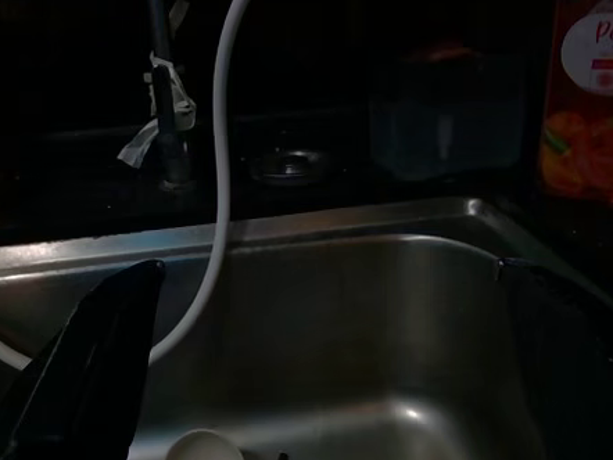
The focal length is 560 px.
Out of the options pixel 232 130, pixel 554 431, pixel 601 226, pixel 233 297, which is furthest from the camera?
pixel 232 130

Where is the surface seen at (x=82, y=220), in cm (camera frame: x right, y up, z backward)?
(-18.5, 0.8, -46.1)

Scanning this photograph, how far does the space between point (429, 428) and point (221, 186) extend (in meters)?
0.275

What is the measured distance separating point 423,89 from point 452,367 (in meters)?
0.236

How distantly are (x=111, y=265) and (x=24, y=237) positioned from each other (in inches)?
3.02

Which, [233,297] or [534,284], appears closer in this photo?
[534,284]

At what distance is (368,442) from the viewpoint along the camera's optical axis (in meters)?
0.504

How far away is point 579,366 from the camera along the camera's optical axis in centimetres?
8.3

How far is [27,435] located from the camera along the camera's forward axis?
6.5cm

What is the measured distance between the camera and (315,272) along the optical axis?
47.7 cm

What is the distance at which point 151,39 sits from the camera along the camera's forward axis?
440mm

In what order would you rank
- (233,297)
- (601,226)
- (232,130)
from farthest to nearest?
(232,130)
(233,297)
(601,226)

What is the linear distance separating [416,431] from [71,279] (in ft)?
1.042

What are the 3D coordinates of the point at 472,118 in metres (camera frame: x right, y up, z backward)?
(0.143, 0.097, -0.487)

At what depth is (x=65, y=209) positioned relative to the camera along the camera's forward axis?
0.477 metres

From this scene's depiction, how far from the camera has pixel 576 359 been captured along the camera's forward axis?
84mm

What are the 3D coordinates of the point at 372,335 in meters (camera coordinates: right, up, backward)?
(0.058, -0.092, -0.504)

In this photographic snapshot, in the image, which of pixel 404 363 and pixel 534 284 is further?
pixel 404 363

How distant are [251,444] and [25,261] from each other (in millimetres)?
246

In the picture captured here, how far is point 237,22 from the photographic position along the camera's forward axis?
0.375 metres

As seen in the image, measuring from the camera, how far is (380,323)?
1.637ft

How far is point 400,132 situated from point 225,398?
0.281m

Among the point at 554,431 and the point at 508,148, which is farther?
the point at 508,148
